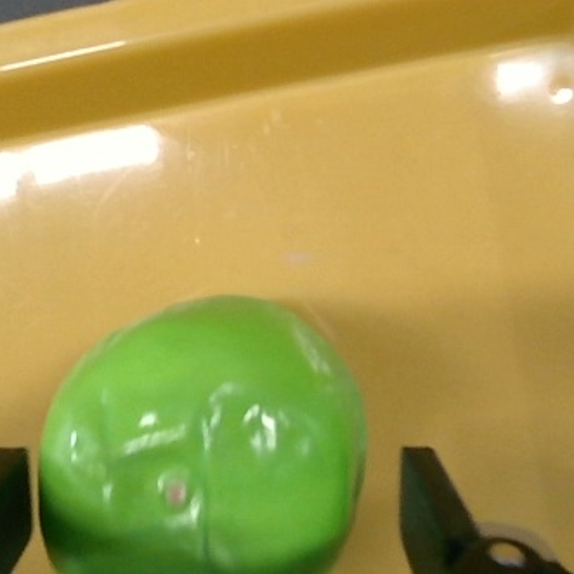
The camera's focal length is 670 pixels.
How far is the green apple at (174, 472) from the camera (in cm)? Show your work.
Physical size ≈ 6.4 cm
Opposite edges: (39, 472), (363, 472)
Apparent size = 363 - 39 = 324 px
Depth = focal length × physical size / apparent size = 670 × 6.4 / 324 = 13.2 cm
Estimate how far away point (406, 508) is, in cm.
14.2
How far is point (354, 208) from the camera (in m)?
0.192
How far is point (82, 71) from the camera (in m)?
0.175
